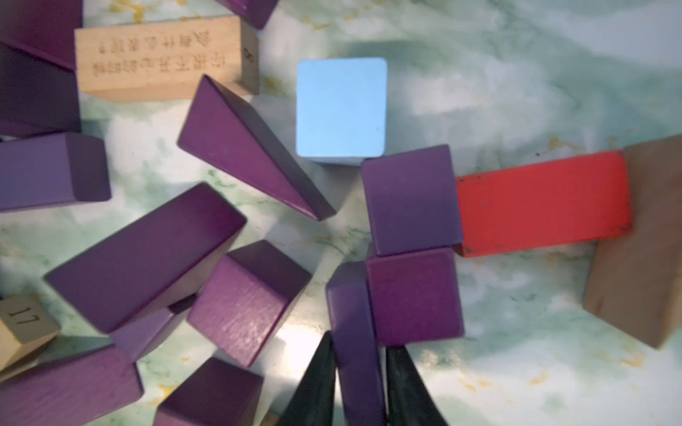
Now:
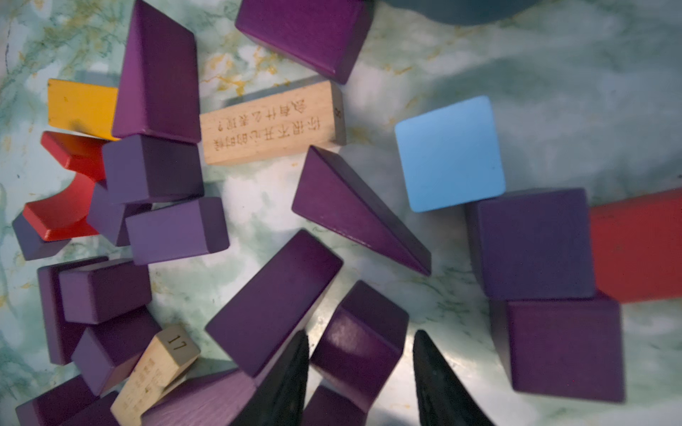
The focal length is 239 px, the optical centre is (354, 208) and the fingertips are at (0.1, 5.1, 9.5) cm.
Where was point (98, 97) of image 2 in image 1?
out of view
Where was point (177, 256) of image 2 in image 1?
[31, 204]
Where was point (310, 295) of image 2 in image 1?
[200, 250]
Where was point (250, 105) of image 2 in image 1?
[144, 29]
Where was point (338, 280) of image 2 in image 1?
[239, 239]
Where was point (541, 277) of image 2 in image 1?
[417, 227]
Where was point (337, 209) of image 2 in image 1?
[229, 146]
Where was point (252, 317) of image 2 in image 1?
[117, 268]
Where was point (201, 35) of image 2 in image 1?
out of view
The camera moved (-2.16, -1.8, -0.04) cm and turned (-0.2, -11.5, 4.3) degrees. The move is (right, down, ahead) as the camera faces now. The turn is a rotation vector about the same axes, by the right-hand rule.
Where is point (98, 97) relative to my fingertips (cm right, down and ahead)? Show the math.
Same point in image 1: out of view, so can't triangulate
Depth: about 14.5 cm
Right of the camera: about -15.6 cm
Down from the camera: about -6.3 cm
Offset = (right, down, depth) - fingertips = (-15.6, -6.3, 14.5) - (0.1, 5.1, 9.5) = (-15.7, -11.4, 5.0) cm
Between the fingers? no
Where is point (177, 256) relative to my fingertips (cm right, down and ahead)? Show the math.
Same point in image 1: (31, 204)
Lens distortion: small
Corrected for the turn = (31, 204) rotated by (0.2, 11.5, -4.3) degrees = (139, 222)
Shift in x = 139 - 177 = -38 px
Pixels from centre = 139 - 354 = -215 px
Depth = (focal length * move right - pixels from centre * move ahead) / shift = (239 * (-2.16) - (-215) * (-0.04)) / (-38) = (-516.24 - 8.6) / (-38) = -524.84 / (-38) = 13.8 cm
Right of the camera: about -10.3 cm
Down from the camera: about 2.6 cm
Offset = (right, down, depth) - fingertips = (-10.3, 2.6, 13.8) - (0.1, 5.1, 9.5) = (-10.4, -2.5, 4.3) cm
Between the fingers? no
